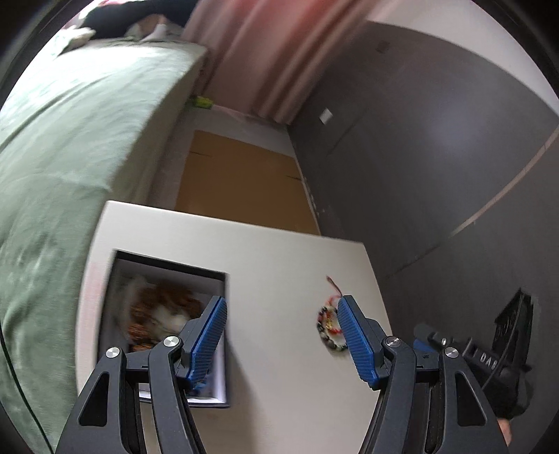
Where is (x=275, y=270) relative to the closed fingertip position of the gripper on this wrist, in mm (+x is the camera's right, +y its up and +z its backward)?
(-7, -1, -147)

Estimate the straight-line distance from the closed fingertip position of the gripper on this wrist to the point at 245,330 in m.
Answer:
0.111

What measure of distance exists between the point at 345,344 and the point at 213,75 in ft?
5.166

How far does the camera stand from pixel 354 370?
0.809 feet

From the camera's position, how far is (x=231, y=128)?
3.990ft

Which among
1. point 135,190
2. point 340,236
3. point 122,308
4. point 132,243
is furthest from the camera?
point 340,236

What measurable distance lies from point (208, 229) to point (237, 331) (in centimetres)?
12.9

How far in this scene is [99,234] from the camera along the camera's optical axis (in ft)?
0.584

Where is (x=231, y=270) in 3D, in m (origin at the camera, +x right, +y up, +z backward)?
(-0.059, -0.033, -0.246)

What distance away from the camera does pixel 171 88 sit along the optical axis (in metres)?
0.435

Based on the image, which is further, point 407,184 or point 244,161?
point 244,161

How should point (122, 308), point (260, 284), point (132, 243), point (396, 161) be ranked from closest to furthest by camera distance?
point (122, 308) < point (132, 243) < point (260, 284) < point (396, 161)

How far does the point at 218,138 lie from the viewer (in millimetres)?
1096

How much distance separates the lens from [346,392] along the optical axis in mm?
223

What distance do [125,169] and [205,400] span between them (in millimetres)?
345

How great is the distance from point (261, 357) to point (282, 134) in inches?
62.70

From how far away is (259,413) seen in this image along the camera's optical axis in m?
0.168

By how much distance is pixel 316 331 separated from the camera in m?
0.257

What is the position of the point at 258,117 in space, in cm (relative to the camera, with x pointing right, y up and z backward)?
(-17.4, 96.6, -145.0)

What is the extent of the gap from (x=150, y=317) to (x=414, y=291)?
0.711 m

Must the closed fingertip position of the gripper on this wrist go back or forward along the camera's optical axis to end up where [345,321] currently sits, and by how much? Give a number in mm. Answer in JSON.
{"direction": "back", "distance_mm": 30}

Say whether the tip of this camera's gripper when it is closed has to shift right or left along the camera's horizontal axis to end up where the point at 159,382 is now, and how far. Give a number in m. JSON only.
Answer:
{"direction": "left", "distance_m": 0.040}

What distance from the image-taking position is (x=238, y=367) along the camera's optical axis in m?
0.189

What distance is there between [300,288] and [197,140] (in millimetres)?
1068

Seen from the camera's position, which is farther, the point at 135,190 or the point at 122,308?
the point at 135,190

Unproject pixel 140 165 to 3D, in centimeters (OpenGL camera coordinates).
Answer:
(-30.4, 16.7, -37.1)

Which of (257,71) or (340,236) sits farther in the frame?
(257,71)
